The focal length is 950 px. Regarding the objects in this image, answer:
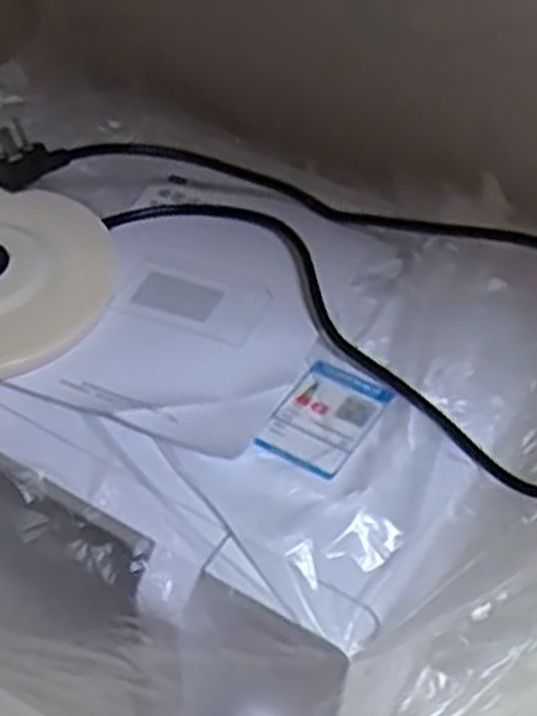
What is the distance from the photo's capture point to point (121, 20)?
720 millimetres

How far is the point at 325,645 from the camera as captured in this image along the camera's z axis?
39.5 centimetres

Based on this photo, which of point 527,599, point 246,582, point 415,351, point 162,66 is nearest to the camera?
point 246,582

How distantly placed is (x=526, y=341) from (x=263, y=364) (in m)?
0.128

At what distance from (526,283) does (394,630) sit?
0.649 feet

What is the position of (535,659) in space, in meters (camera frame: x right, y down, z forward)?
(0.179, 0.202, 0.634)

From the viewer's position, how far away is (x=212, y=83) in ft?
2.508

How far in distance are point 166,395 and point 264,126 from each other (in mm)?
369

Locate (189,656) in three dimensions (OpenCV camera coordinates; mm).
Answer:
(-37, 141, 434)

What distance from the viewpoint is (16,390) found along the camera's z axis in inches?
18.86

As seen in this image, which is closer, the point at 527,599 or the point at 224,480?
the point at 224,480

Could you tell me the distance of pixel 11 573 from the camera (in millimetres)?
441

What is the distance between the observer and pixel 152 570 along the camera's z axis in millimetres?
420

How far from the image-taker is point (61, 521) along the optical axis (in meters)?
0.435

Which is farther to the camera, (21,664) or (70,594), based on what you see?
(21,664)

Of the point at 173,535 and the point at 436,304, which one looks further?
the point at 436,304

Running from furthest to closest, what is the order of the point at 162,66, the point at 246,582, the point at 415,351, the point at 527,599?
1. the point at 162,66
2. the point at 527,599
3. the point at 415,351
4. the point at 246,582

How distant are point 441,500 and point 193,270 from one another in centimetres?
19.4

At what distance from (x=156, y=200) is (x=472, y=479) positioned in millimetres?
259

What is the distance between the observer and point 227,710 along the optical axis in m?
0.468

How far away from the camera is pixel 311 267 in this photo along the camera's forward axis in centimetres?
53.5

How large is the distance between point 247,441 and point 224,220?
165 mm

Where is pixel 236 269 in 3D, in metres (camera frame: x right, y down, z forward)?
(-0.018, -0.048, 0.539)
